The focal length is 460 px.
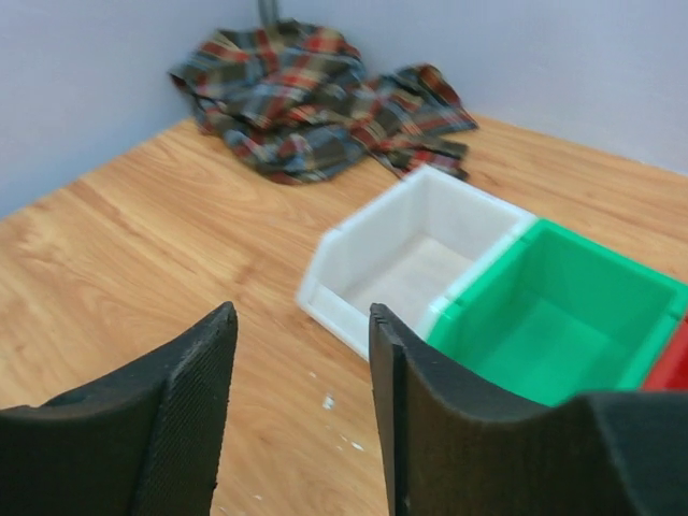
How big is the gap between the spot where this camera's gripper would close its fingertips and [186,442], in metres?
0.064

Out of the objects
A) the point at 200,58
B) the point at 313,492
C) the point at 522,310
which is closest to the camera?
the point at 313,492

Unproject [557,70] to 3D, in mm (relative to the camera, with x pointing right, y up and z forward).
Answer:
(261, 230, 575)

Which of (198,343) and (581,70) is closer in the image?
(198,343)

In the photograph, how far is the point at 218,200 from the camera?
1.844 ft

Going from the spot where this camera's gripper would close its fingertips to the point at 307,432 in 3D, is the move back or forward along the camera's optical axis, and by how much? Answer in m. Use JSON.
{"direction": "forward", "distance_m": 0.205}

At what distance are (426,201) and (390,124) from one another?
20.0 centimetres

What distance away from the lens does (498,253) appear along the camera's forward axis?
372mm

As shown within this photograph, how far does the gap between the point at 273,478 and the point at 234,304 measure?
17.1 centimetres

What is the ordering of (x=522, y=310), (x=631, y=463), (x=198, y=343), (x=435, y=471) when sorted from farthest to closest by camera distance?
(x=522, y=310) > (x=198, y=343) > (x=435, y=471) > (x=631, y=463)

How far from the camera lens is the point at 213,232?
520 mm

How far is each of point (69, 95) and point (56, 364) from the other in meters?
0.386

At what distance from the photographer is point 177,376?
86 millimetres

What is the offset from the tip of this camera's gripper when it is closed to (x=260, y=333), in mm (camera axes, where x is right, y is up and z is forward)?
(-63, -50, 271)

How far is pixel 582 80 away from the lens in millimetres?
564

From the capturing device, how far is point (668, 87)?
1.693 feet

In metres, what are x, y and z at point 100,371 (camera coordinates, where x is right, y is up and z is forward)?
(-0.215, -0.100, 0.397)

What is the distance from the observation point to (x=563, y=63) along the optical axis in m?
0.567

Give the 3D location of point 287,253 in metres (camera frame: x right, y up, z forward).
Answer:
(-0.061, 0.005, 0.493)

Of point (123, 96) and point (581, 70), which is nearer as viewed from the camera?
point (581, 70)

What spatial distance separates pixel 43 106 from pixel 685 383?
2.447ft

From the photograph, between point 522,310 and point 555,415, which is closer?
point 555,415

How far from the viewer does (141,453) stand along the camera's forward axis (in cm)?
6.8

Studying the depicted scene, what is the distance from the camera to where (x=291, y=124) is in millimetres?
630

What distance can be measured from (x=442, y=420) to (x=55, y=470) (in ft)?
0.157

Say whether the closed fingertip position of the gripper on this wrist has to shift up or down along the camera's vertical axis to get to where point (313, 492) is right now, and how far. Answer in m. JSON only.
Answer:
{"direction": "down", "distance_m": 0.146}

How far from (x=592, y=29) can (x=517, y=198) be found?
0.205 meters
